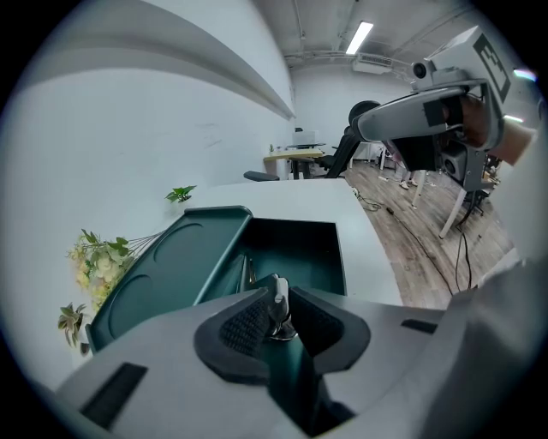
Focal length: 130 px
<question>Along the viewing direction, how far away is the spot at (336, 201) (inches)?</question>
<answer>The spot at (336, 201) is at a depth of 12.2 in.</answer>
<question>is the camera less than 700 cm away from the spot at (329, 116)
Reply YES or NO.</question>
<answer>YES.</answer>
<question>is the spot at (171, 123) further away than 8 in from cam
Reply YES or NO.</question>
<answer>YES.</answer>
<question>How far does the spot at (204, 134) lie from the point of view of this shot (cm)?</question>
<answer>The spot at (204, 134) sits 51.8 cm from the camera.</answer>
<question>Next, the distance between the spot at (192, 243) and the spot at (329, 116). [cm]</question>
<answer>Going straight from the spot at (192, 243) to the spot at (329, 116) covers 423.1 cm.</answer>
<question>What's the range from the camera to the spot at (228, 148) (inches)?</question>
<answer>Looking through the camera, the spot at (228, 148) is about 28.4 in away.</answer>
